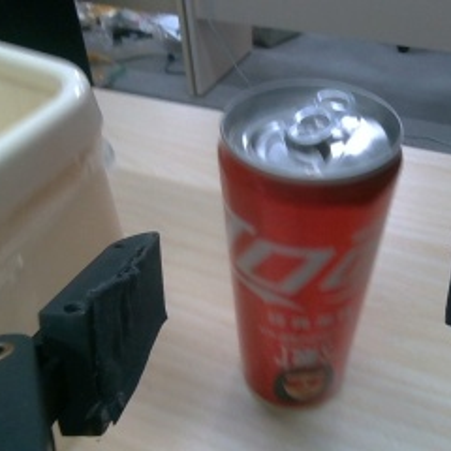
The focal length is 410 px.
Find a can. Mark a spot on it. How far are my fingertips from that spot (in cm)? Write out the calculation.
Where the fingertips would meet: pixel (300, 249), depth ≈ 11.2 cm
Can: pixel (311, 132), depth ≈ 12.1 cm
Forward = object depth − fingertip depth = 12.1 − 11.2 = 0.9 cm
Right of the fingertips ≈ 0.4 cm
Down from the fingertips ≈ -3.4 cm
Distance = √(forward² + right² + down²) = √(0.9² + 0.4² + (-3.4)²) = 3.5 cm
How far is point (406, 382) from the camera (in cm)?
21.5
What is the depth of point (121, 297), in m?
0.074
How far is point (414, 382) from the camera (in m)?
0.215
